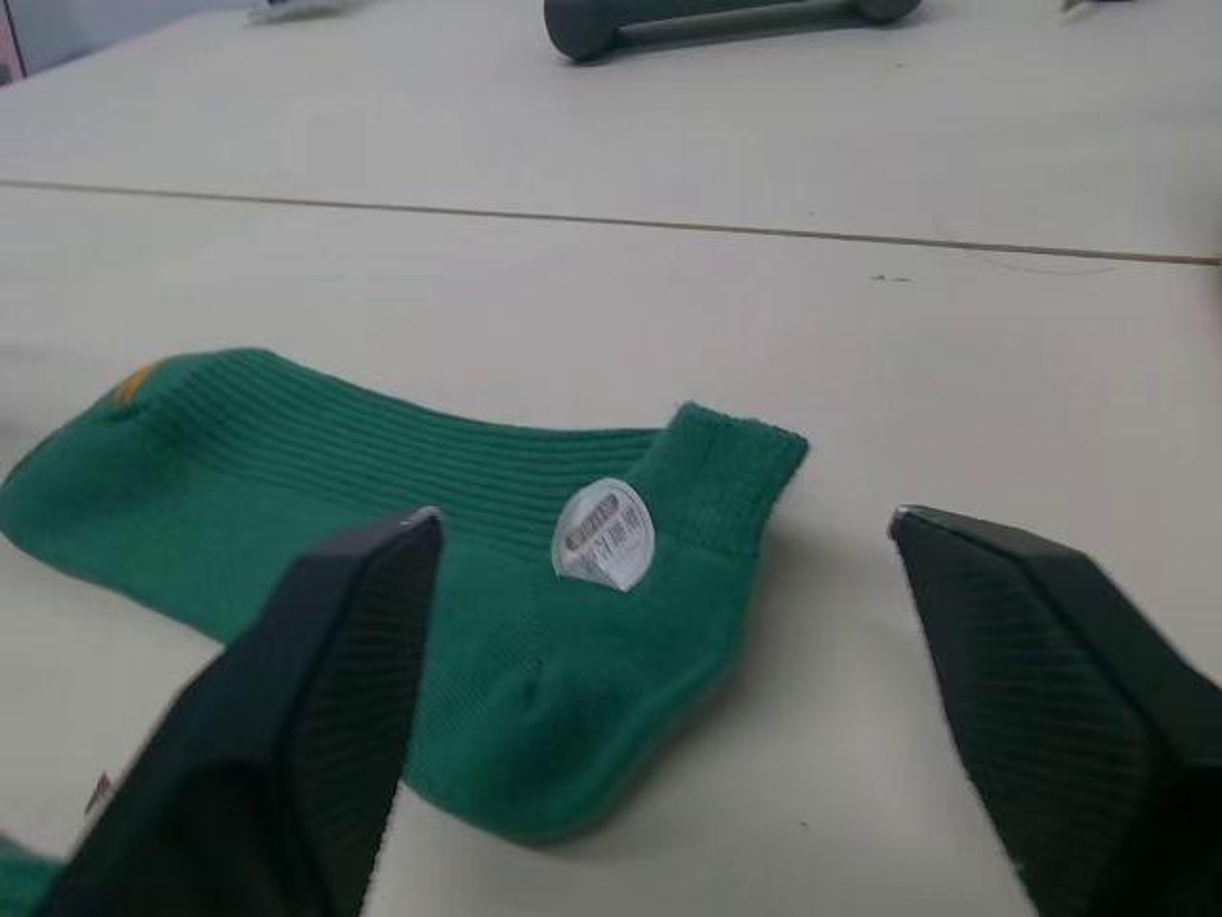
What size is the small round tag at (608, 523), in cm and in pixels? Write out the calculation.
True span ~ 2.0 cm
Edge pixels: (594, 581), (620, 479)
Span in the image = sqrt((620 - 594)**2 + (581 - 479)**2) = 105 px
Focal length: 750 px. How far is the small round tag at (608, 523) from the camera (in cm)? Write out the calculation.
Distance = focal length * true span / span in the image = 750 * 2.0 / 105 = 14.3 cm
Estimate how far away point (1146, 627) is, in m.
0.066
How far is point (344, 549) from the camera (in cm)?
7.8
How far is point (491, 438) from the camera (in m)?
0.178
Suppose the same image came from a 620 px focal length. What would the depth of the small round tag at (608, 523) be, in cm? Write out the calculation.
Distance = focal length * true span / span in the image = 620 * 2.0 / 105 = 11.8 cm
